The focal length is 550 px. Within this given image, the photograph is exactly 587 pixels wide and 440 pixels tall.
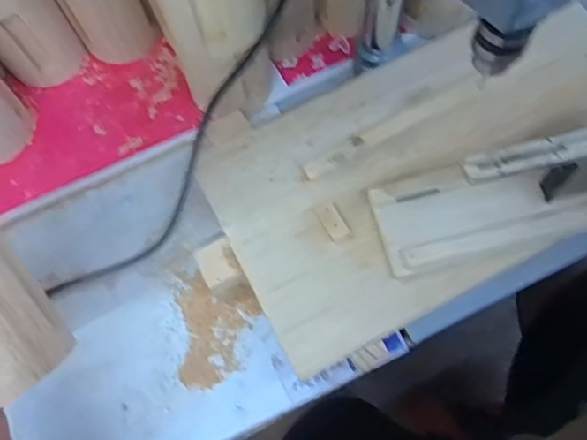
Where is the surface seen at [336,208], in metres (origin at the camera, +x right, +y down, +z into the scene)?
(0.035, -0.009, 0.447)

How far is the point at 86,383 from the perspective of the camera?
43.8 centimetres

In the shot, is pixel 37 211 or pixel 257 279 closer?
pixel 257 279

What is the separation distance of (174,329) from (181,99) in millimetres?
223

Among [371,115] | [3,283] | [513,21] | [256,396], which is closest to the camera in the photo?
[513,21]

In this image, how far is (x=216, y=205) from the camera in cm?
45.9

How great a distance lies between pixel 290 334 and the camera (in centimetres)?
41.9

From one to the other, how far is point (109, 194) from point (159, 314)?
0.410 ft

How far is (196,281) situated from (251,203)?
0.081 metres

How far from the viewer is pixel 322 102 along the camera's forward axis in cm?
49.7

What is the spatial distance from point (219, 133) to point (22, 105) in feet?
0.700

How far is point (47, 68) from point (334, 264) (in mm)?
344

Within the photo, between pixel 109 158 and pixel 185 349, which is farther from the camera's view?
pixel 109 158

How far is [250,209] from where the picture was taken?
455mm

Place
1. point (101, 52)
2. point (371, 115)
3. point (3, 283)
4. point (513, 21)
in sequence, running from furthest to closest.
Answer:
point (101, 52) → point (371, 115) → point (3, 283) → point (513, 21)

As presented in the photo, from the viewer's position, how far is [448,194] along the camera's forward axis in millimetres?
444

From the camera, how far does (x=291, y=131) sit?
0.483 metres

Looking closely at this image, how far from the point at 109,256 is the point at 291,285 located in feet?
0.566

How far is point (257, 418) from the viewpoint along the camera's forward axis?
1.401 feet

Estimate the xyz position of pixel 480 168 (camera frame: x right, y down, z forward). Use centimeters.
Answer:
(12.4, -3.4, 36.4)

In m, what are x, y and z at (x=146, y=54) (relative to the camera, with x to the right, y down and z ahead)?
(-0.149, -0.168, 0.558)

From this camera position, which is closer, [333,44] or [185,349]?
[185,349]

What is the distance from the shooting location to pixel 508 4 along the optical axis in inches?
10.85
